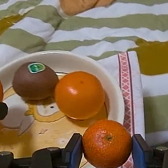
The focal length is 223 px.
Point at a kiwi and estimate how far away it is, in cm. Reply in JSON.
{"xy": [35, 80], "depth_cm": 27.1}
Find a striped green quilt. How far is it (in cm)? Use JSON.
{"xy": [43, 22], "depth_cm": 69.8}
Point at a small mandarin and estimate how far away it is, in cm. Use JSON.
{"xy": [107, 143], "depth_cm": 12.6}
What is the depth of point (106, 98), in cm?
27.9
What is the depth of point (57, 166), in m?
0.096
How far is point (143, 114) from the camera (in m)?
0.276
